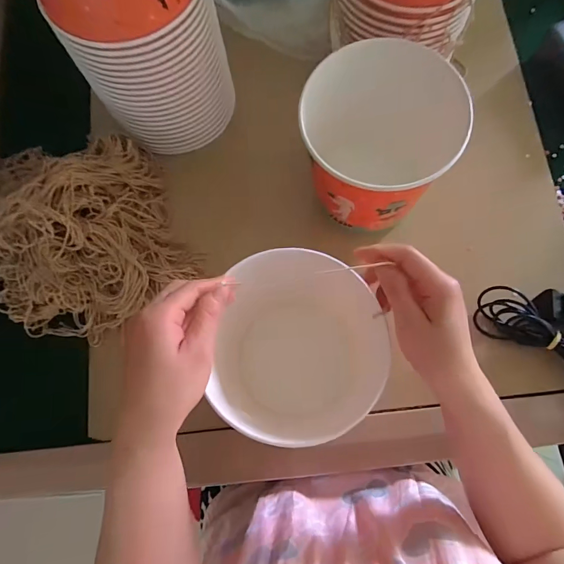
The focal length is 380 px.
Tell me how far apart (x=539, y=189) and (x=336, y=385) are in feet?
1.217

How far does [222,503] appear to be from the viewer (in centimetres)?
51.8

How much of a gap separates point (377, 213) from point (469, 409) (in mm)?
222

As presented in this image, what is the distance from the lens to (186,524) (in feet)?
0.948

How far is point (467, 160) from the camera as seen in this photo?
0.550 meters

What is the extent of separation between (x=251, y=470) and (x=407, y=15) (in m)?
0.540

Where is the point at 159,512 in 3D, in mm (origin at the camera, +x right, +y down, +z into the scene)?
(-86, 164, 258)

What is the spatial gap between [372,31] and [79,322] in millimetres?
477

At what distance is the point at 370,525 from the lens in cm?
34.2

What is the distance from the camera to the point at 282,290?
0.422 m

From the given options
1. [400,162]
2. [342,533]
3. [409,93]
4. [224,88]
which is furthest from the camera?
[224,88]

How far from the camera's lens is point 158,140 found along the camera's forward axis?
50.3cm

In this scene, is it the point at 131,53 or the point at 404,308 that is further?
the point at 131,53

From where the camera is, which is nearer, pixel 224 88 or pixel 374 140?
pixel 374 140

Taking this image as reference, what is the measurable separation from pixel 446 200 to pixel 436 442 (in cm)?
34.9

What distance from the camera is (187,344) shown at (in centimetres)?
26.1

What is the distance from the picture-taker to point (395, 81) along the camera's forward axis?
1.304 feet

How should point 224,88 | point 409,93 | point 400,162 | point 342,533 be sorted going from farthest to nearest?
1. point 224,88
2. point 400,162
3. point 409,93
4. point 342,533

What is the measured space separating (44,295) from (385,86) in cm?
43.0

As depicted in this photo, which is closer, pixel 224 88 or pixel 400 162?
pixel 400 162

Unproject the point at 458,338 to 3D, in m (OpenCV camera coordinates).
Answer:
(0.134, 0.044, 0.282)

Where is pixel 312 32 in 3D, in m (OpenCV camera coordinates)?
(0.041, -0.318, 0.523)

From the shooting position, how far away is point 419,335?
286mm
